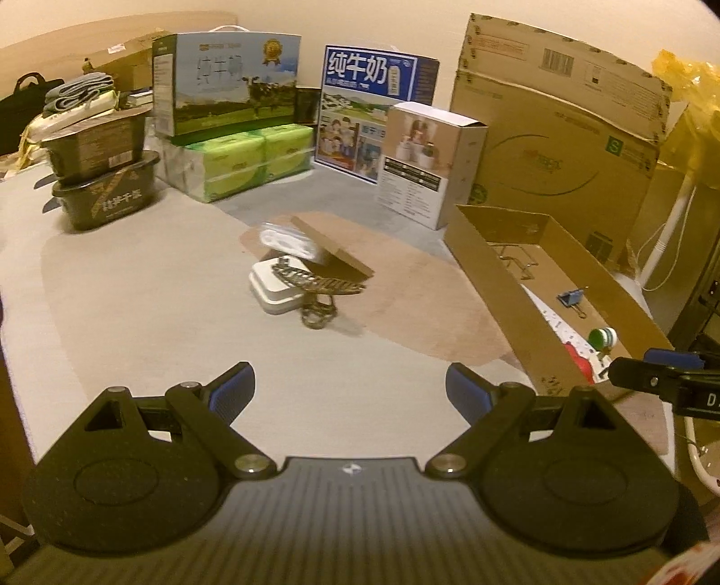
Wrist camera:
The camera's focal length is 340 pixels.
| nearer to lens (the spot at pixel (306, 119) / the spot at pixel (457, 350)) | The spot at pixel (457, 350). |
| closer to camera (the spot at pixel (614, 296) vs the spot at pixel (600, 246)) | The spot at pixel (614, 296). |
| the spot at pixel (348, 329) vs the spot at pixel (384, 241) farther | The spot at pixel (384, 241). |
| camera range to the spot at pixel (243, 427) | 0.241 metres. |
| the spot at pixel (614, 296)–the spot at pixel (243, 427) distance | 0.503 metres. |
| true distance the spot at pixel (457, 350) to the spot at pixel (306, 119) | 0.619 metres. |
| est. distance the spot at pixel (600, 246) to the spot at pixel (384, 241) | 0.404 metres. |
